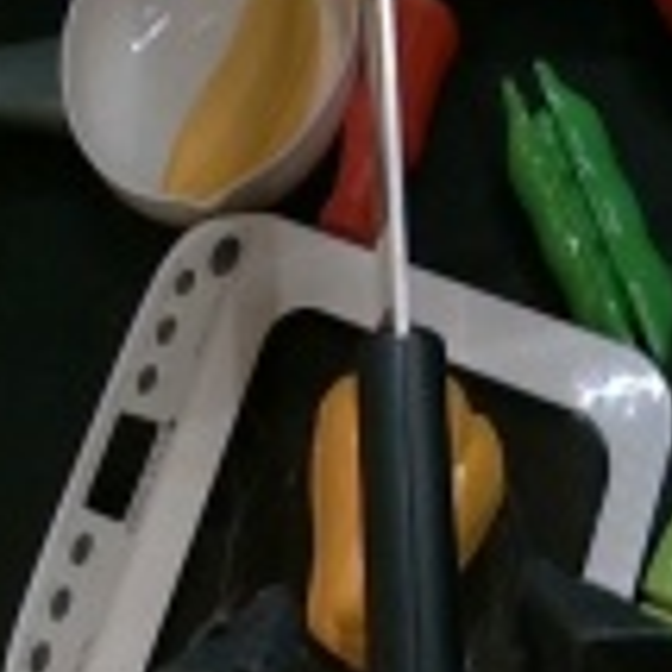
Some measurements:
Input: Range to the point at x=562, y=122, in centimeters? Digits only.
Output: 36.4
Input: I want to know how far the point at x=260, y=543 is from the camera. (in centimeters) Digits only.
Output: 33.3
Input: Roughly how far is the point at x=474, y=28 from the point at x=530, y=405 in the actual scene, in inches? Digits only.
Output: 5.5
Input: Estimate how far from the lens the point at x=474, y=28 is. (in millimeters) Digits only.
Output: 415
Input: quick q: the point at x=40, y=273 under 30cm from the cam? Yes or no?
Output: no
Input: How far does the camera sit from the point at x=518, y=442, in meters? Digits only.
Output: 0.325
